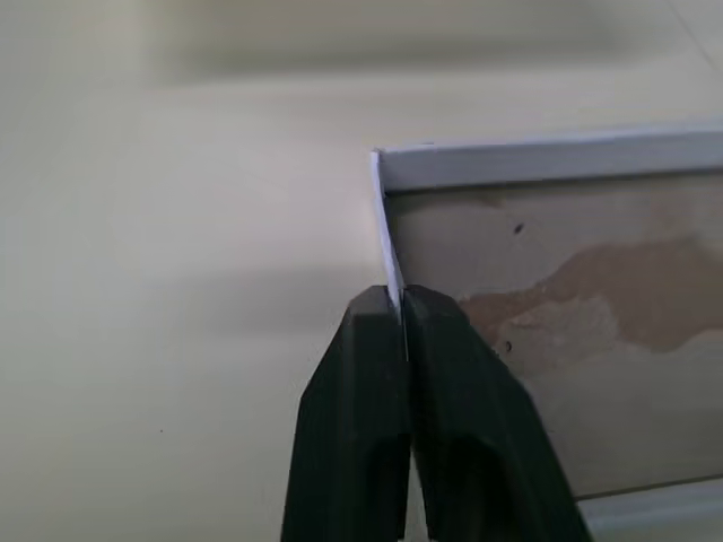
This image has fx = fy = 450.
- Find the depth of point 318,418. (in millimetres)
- About 63 millimetres.
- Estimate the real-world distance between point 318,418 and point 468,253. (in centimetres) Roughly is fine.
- Close to 7 centimetres.
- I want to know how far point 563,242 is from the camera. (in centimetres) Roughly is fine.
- Around 13 centimetres.
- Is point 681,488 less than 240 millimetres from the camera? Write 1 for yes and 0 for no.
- 1
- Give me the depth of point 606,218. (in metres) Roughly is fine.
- I'd say 0.13 metres.
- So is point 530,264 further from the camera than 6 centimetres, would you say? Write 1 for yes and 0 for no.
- 1
